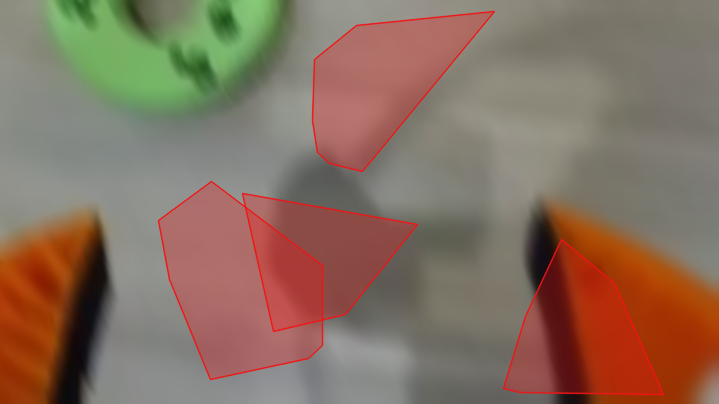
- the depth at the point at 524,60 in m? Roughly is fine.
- 0.32 m
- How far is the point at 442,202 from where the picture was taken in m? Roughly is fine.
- 0.33 m
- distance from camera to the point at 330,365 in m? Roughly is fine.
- 0.35 m
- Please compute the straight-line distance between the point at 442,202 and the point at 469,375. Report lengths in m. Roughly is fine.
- 0.07 m
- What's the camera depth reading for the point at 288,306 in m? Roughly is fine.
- 0.35 m
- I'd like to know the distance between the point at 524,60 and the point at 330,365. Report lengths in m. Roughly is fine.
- 0.13 m
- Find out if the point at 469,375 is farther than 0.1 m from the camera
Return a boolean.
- true
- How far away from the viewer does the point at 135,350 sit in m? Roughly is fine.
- 0.36 m
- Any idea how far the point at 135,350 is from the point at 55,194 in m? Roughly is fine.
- 0.07 m
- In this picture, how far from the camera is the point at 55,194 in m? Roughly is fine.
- 0.36 m
